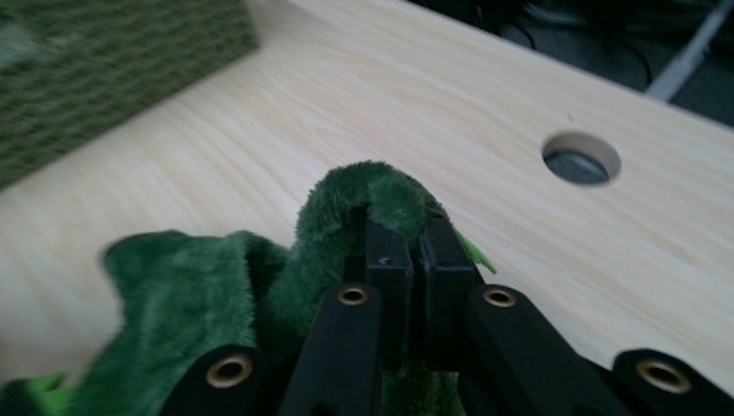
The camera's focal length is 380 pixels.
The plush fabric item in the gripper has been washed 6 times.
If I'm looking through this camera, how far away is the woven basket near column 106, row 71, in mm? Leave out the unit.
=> 281
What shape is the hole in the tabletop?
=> Round
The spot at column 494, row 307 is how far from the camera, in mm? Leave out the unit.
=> 68
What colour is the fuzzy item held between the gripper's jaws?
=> The fuzzy item is dark green.
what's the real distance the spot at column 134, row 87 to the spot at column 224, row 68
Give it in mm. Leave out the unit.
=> 78
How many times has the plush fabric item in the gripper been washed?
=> It has been washed 6 times.
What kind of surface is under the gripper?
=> It is a light-coloured tabletop with a wood-grain look.
